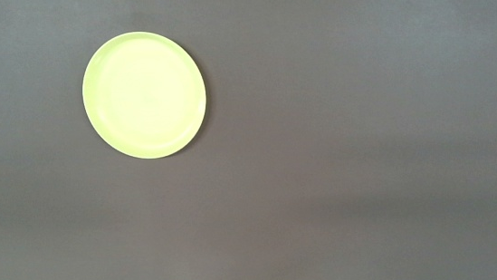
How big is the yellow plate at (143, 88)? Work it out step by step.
True size ≈ 18.6 cm
Edge pixels: (98, 49), (189, 140)
Size in pixels = √((189 − 98)² + (140 − 49)²) = 129 px
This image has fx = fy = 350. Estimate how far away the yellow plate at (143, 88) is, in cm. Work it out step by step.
Distance from the camera = focal length × true size / size in pixels = 350 × 18.6 / 129 = 50.5 cm
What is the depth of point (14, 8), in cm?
50.2
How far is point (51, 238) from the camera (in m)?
0.628
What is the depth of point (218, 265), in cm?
63.8
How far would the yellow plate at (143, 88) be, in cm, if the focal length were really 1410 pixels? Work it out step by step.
Distance from the camera = focal length × true size / size in pixels = 1410 × 18.6 / 129 = 203.3 cm
